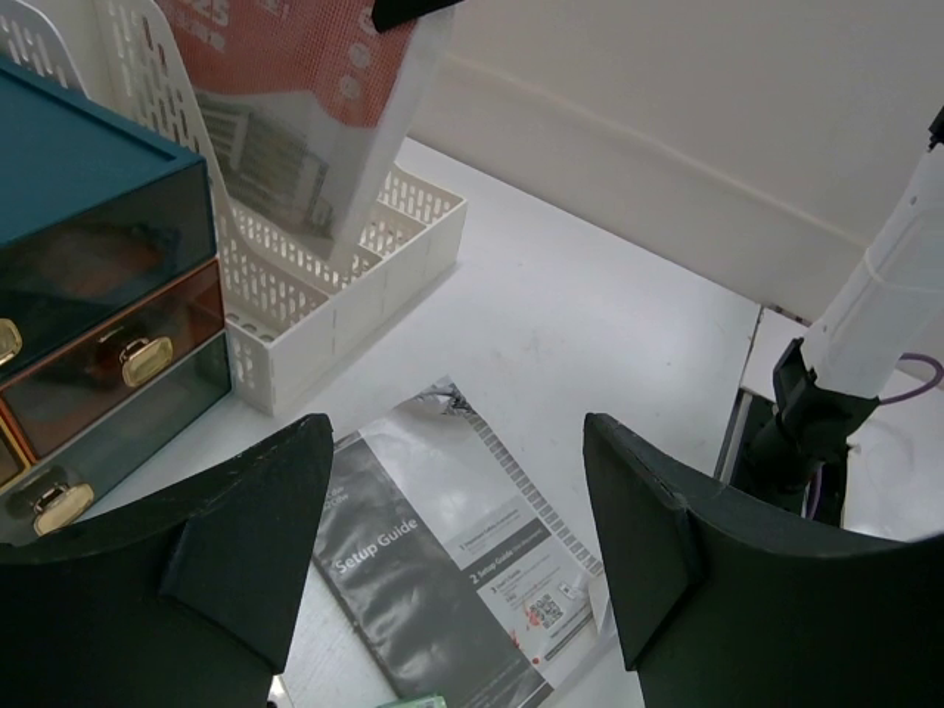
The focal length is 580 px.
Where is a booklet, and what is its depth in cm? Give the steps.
Pixel: (447, 559)
Edges: (362, 636), (537, 491)
Size in pixels = √((537 - 362)² + (636 - 491)²) = 227 px
Real size ≈ 18.2 cm
Distance = focal length × real size / size in pixels = 580 × 18.2 / 227 = 46.5 cm
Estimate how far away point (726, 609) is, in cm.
6.5
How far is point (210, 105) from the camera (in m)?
0.49
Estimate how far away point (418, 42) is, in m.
0.39
